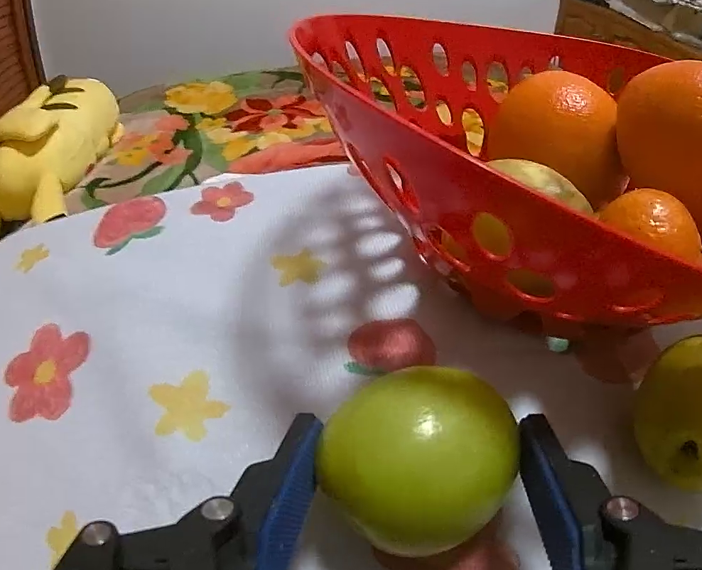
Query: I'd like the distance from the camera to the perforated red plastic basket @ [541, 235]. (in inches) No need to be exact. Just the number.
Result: 3
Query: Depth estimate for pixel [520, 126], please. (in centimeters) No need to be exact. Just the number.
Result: 19
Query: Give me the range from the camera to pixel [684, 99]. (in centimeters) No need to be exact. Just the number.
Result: 11
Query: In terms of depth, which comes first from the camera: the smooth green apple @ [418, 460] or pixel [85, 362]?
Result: smooth green apple @ [418, 460]
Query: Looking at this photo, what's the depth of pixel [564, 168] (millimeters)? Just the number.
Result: 176
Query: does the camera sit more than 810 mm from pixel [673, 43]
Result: Yes.
